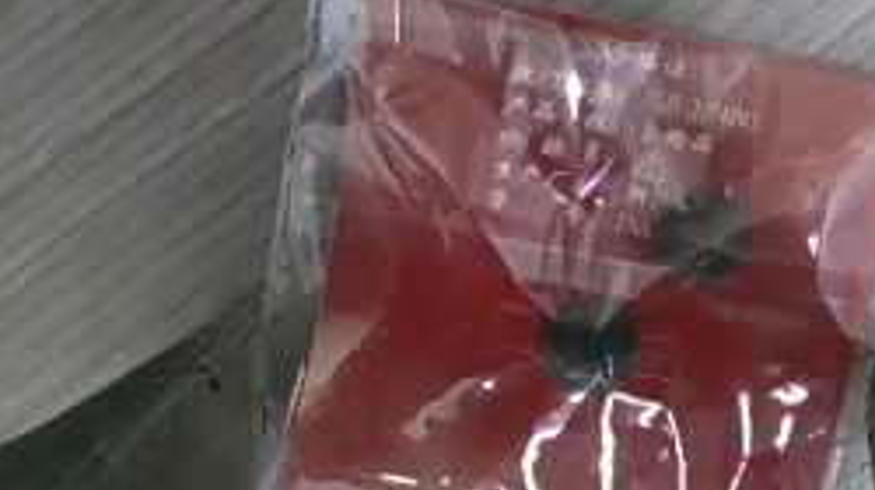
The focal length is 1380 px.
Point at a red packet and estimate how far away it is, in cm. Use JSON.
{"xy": [603, 253], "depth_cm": 14.2}
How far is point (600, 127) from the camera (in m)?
0.139
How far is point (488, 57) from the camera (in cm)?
13.8
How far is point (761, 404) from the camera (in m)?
0.149
